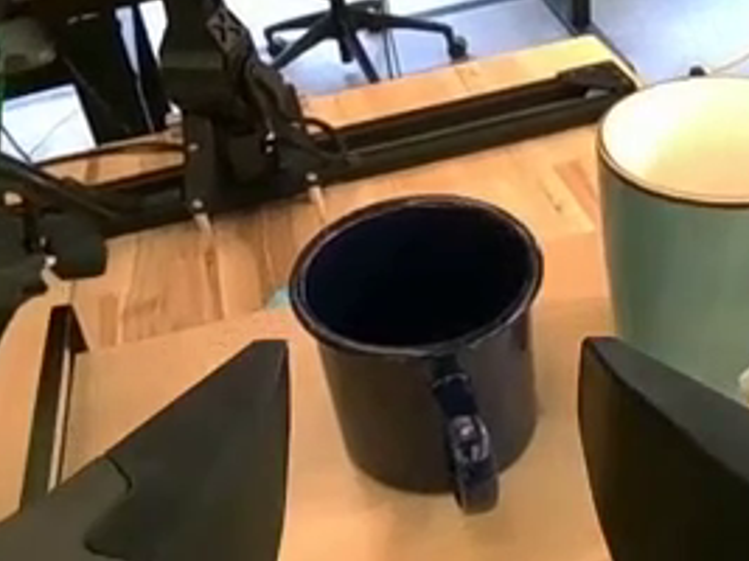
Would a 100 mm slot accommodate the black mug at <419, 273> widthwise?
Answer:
yes
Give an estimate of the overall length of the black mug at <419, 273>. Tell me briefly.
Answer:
Maybe 125 mm.
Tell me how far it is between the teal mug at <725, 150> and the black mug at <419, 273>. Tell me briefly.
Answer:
Estimated: 141 mm.
